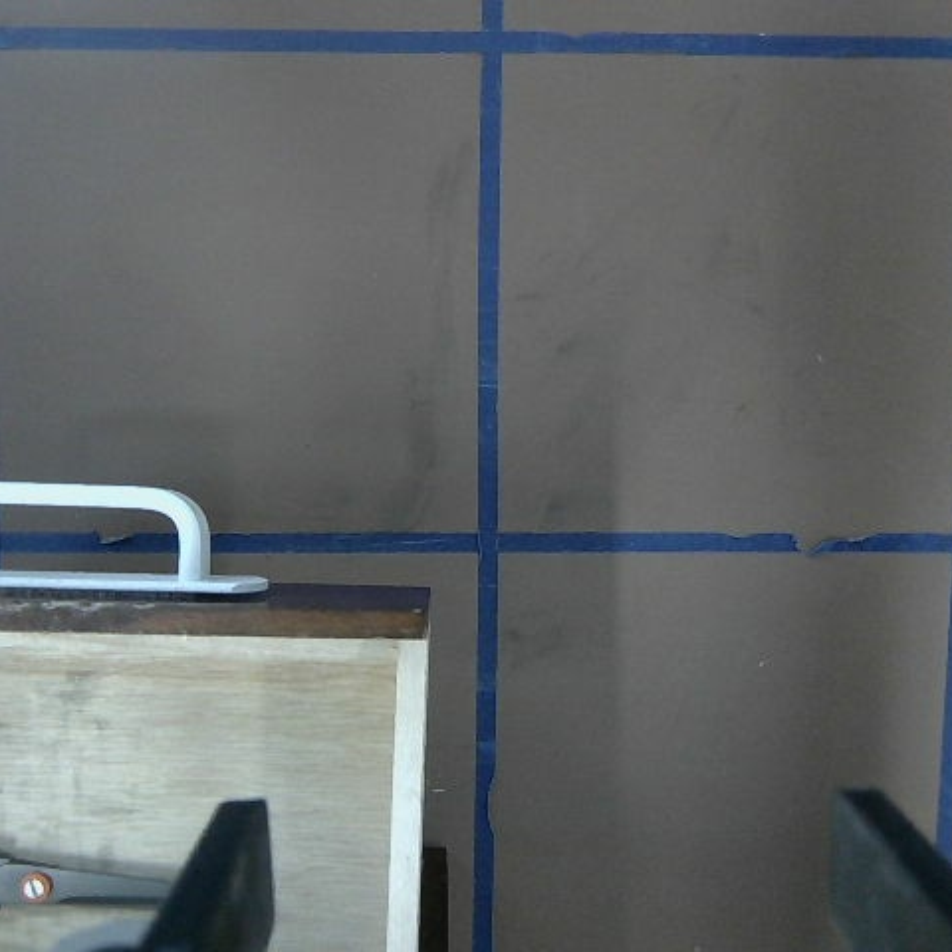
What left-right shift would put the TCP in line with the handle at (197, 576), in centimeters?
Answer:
10.5 cm to the left
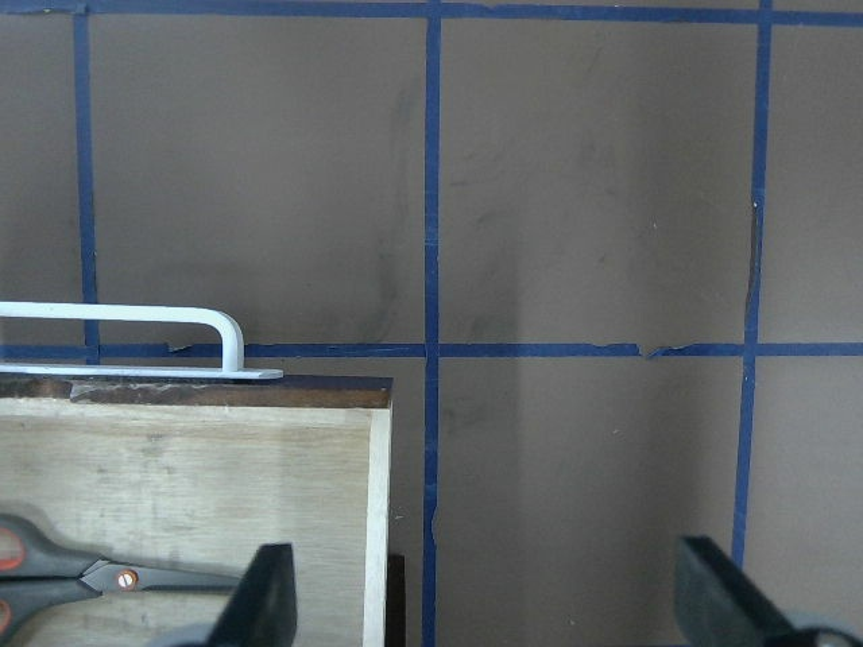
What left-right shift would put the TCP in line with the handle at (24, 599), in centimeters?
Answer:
23.0 cm to the left
